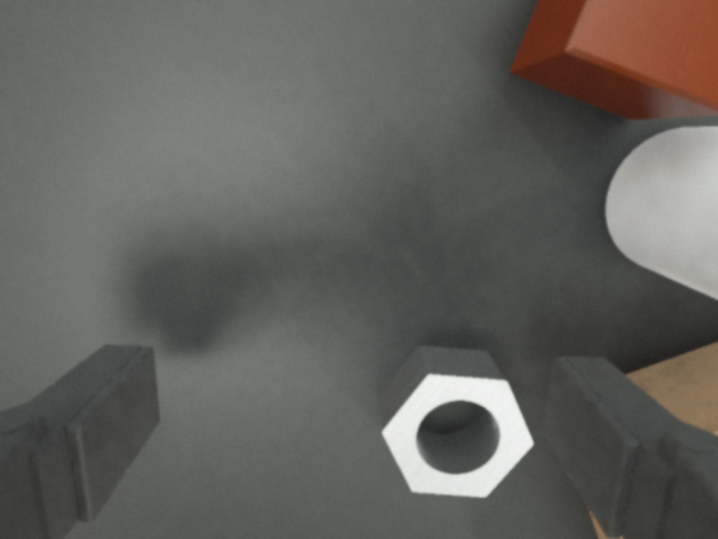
**Question:** Could you estimate how far the block at column 645, row 28 is from the camera?
(A) 1.7 inches
(B) 6.3 inches
(C) 3.3 inches
(D) 0.9 inches
**Answer:** (C)

**Question:** Please tell me the depth of the nut at column 465, row 448 as seen from the camera.
(A) 5.2 inches
(B) 2.4 inches
(C) 1.1 inches
**Answer:** (A)

**Question:** How far into the scene is the surface at column 526, row 289, counting from the camera?
(A) 5.1 inches
(B) 9.4 inches
**Answer:** (A)

**Question:** The surface at column 220, row 225 — depth?
(A) 1.3 inches
(B) 4.8 inches
(C) 2.5 inches
(D) 9.2 inches
**Answer:** (B)

